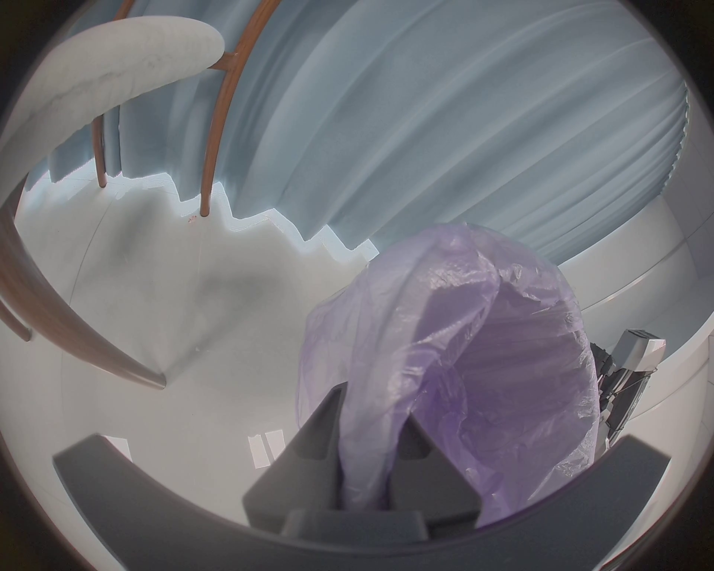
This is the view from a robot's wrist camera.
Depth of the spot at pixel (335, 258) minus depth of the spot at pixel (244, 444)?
40.5 cm
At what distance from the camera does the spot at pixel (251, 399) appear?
33.7 cm
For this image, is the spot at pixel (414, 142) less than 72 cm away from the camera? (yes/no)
yes
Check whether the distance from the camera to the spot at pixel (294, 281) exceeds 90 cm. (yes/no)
no
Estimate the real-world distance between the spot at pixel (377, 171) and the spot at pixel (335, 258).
32.6 cm
